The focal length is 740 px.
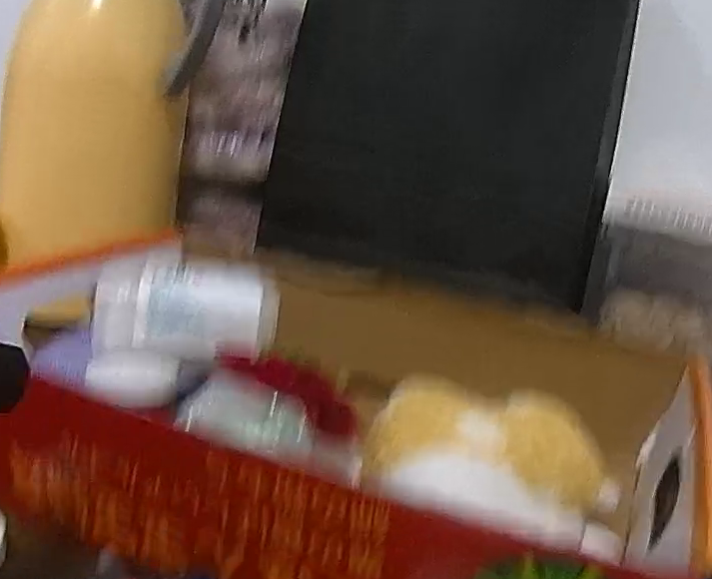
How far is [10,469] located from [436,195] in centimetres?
36.9

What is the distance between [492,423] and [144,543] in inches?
5.44

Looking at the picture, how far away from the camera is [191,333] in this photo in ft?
1.068

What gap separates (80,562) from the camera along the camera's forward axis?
246mm

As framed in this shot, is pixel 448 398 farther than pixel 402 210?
No

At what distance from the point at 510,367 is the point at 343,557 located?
225 mm

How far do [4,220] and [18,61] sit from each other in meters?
0.110

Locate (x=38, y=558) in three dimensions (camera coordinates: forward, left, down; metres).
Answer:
(0.244, 0.120, 0.093)

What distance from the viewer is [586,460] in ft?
0.965

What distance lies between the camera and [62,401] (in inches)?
9.20

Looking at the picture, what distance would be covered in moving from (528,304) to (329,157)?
7.56 inches

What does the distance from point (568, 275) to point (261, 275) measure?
0.212 meters

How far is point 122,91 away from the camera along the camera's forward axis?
0.471 m

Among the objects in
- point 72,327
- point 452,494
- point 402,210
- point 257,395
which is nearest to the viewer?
point 452,494

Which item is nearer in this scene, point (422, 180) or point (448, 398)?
point (448, 398)

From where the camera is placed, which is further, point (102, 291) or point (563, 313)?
point (563, 313)

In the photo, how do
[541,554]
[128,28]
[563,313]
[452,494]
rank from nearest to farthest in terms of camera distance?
[541,554]
[452,494]
[128,28]
[563,313]

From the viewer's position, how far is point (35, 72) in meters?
0.460

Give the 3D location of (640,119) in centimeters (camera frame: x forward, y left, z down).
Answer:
(57.8, -23.0, -14.7)

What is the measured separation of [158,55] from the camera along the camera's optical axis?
480 millimetres

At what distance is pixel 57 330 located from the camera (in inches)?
14.89

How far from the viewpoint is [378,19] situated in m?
0.547

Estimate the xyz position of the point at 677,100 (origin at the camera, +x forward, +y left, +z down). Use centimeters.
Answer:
(56.3, -25.8, -16.4)
